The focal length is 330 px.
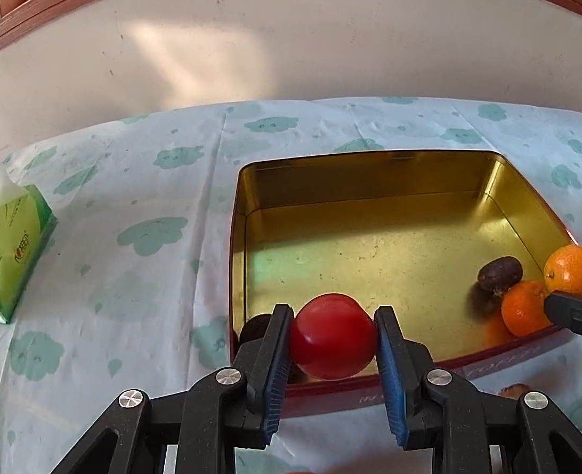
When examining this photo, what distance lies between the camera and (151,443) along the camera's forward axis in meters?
0.067

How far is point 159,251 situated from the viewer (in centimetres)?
26.0

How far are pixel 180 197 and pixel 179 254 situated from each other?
75 mm

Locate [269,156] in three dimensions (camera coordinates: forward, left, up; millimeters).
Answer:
(349, 24, 87)

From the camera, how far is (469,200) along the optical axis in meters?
0.277

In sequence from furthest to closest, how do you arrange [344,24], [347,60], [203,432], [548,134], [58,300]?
[347,60], [344,24], [548,134], [58,300], [203,432]

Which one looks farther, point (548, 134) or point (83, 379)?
point (548, 134)

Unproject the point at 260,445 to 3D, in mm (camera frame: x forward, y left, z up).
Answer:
(68, 9, -50)

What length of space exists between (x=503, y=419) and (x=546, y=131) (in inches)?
20.81

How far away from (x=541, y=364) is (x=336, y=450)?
14.6 cm

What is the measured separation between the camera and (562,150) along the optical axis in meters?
0.345

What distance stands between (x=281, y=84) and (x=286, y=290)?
44.7 cm

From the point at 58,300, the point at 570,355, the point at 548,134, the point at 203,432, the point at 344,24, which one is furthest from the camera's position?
the point at 344,24

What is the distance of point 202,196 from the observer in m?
0.307

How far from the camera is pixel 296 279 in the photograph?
23.1 cm

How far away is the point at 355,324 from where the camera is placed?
10.3 cm

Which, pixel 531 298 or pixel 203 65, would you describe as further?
pixel 203 65

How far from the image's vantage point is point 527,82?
50.3 cm

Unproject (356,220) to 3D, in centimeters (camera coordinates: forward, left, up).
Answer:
(26.9, -5.4, 1.4)

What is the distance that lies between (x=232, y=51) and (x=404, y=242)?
0.456m

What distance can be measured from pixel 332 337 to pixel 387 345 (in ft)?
0.058

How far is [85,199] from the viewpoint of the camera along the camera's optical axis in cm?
32.3
